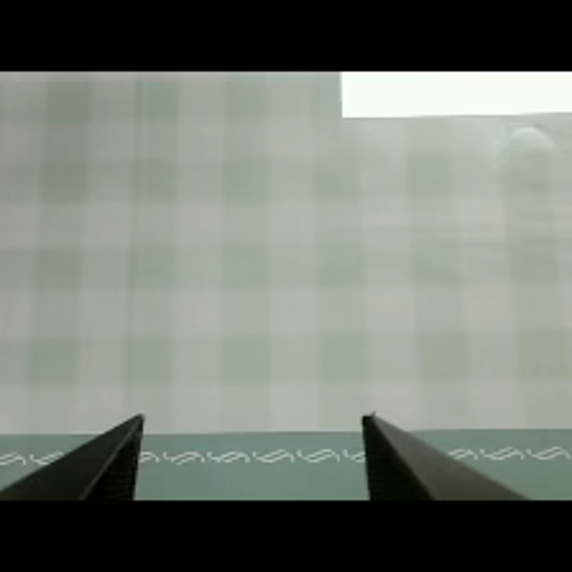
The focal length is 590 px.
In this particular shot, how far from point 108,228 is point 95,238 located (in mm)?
14

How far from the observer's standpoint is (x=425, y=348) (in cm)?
46.6

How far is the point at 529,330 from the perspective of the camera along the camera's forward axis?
0.466 meters

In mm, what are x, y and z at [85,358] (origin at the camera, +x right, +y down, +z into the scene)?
(-133, 34, 478)

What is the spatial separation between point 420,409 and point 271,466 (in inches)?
4.86

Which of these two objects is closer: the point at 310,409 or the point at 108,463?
the point at 108,463

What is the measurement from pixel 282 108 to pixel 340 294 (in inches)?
6.95

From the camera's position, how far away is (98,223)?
0.499 m

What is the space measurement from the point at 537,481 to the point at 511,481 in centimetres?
1.8

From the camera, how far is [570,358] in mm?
461

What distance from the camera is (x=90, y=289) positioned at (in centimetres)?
48.9

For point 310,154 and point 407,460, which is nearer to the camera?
point 407,460

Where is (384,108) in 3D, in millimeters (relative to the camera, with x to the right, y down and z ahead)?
(120, -185, 517)

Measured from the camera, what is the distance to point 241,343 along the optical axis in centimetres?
47.6

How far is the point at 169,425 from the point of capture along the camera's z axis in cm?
46.5

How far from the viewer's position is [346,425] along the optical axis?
0.458 meters

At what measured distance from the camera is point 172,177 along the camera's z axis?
50.5 cm

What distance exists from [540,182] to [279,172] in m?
0.220

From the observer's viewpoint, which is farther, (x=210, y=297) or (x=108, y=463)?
(x=210, y=297)

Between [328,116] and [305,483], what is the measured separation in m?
0.313

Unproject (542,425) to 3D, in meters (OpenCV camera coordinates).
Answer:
(0.225, 0.082, 0.449)
